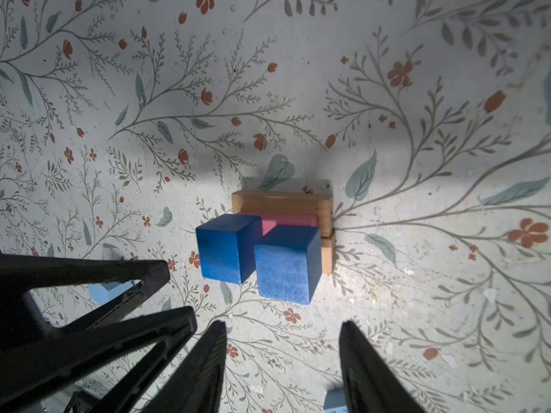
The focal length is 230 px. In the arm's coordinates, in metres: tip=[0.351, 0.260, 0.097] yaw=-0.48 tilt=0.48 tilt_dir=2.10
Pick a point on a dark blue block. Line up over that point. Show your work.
Dark blue block: pixel (287, 251)
Where the gripper would land: (302, 296)
Offset right in the image ≈ -0.008 m
Offset up in the image ≈ 0.022 m
Image right, in the arm's axes = (cos(yaw), sin(yaw)) = (cos(-0.48), sin(-0.48)) = (0.887, -0.462)
Image up, in the arm's axes = (-sin(yaw), cos(yaw)) = (0.462, 0.887)
Move = offset right × image right + offset up × image up = -0.008 × (0.887, -0.462) + 0.022 × (0.462, 0.887) = (0.003, 0.023) m
Target = tip + move = (0.351, 0.260) + (0.003, 0.023) = (0.354, 0.283) m
Distance to move = √(0.003² + 0.023²) = 0.023 m
Lined up before the move (within 0.02 m)? 0.023 ≥ 0.02, so no
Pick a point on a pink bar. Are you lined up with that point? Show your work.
Pink bar: pixel (271, 220)
Where the gripper would land: (302, 296)
Offset right in the image ≈ -0.032 m
Offset up in the image ≈ 0.025 m
Image right, in the arm's axes = (cos(yaw), sin(yaw)) = (cos(-0.48), sin(-0.48)) = (0.887, -0.462)
Image up, in the arm's axes = (-sin(yaw), cos(yaw)) = (0.462, 0.887)
Move = offset right × image right + offset up × image up = -0.032 × (0.887, -0.462) + 0.025 × (0.462, 0.887) = (-0.017, 0.037) m
Target = tip + move = (0.351, 0.260) + (-0.017, 0.037) = (0.334, 0.297) m
Distance to move = √((-0.017)² + 0.037²) = 0.041 m
Lined up (within 0.02 m)? 0.041 ≥ 0.02, so no
